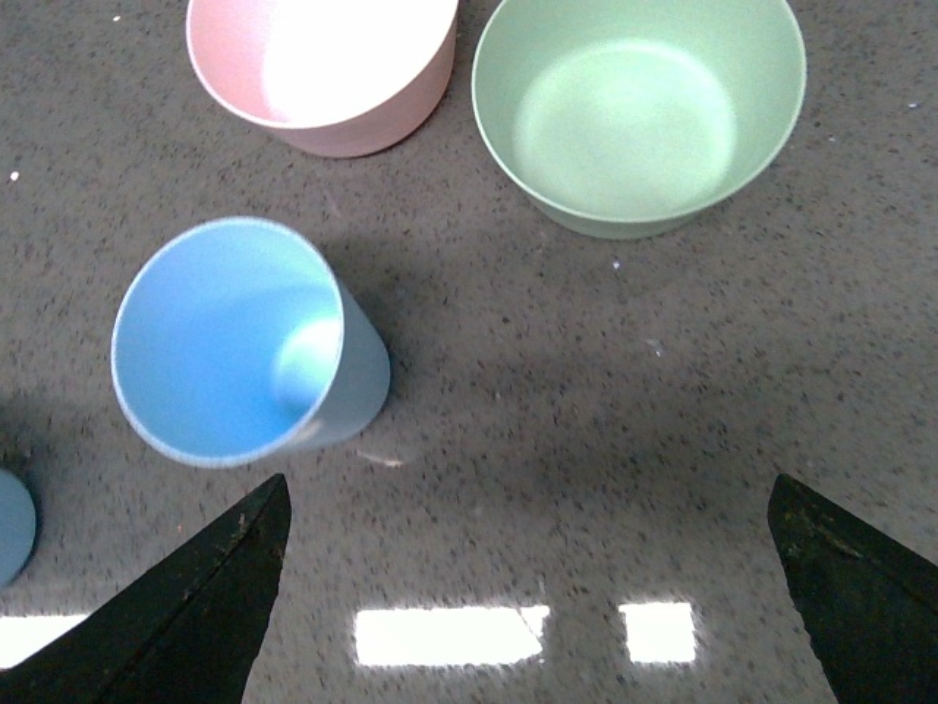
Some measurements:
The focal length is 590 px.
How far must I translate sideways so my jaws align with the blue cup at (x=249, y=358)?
left 9.5 cm
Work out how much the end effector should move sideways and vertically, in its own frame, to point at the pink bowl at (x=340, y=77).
left 6.9 cm, up 4.8 cm
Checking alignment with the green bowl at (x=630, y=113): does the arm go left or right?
right
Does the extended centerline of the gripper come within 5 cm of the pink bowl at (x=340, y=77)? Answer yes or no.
no
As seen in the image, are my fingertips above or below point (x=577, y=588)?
above
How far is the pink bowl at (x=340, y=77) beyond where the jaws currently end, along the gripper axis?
22.6 cm
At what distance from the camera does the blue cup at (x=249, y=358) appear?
23.0 cm
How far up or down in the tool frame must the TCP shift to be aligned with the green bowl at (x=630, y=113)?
up 3.7 cm
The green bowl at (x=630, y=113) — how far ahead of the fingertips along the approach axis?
18.8 cm
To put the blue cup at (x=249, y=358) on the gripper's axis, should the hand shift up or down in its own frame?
down
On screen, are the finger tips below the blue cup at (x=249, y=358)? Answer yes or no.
yes
